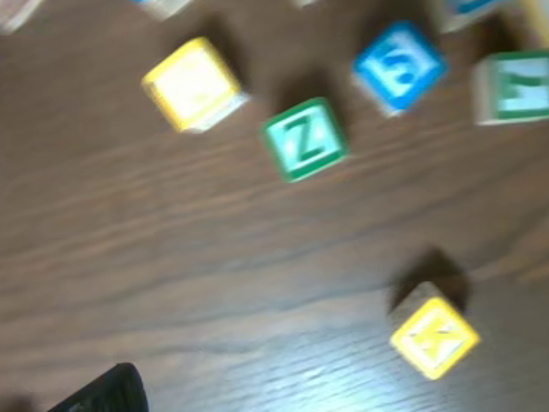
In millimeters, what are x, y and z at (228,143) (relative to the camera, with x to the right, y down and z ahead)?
(-22, -32, 263)

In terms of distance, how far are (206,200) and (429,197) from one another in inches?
4.55

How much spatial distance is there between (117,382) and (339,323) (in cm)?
18.5

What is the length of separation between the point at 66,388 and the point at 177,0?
213 mm

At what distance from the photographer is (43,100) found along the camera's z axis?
0.902 ft

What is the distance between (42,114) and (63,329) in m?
0.114

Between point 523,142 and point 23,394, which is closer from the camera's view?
point 523,142

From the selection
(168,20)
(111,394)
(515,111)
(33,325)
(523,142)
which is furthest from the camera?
(33,325)

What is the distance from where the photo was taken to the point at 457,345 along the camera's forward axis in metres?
0.224

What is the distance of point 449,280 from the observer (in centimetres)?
25.2

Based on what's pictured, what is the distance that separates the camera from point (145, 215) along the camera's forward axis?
0.273 meters

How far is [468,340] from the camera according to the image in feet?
0.732

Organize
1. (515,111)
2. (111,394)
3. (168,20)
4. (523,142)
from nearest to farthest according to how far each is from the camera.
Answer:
(111,394), (515,111), (523,142), (168,20)

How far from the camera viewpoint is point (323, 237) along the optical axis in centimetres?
26.0

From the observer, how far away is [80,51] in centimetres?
27.0

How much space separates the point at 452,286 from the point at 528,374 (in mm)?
64

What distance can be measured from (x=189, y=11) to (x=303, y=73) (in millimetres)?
65

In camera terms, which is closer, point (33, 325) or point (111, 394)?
point (111, 394)

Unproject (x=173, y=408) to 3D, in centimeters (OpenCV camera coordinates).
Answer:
(-5.4, 11.0, 28.0)

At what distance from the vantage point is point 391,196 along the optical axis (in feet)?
0.829

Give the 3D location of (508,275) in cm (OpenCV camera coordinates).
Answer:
(12.3, 3.7, 24.7)

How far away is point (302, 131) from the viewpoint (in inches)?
8.90

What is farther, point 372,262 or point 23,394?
point 23,394
